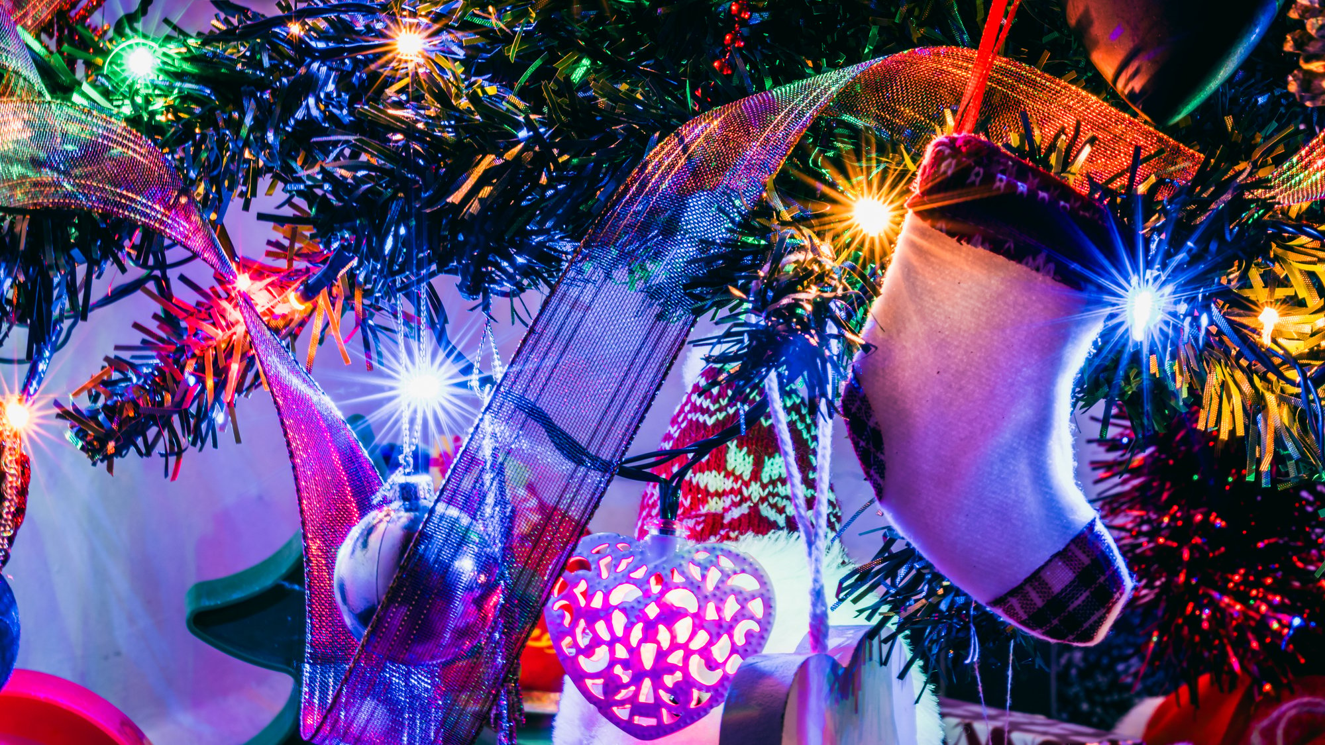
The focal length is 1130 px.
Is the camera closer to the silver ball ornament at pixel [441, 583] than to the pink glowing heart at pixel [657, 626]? Yes.
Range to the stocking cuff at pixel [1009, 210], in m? The depth is 0.229 m.
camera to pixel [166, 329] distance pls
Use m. Looks like 0.359 m.
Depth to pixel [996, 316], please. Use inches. The depth is 9.3 in.
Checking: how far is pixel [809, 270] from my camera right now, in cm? Approximately 25.5 cm.
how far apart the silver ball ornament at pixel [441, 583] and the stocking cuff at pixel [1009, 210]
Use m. Estimated: 0.139 m.
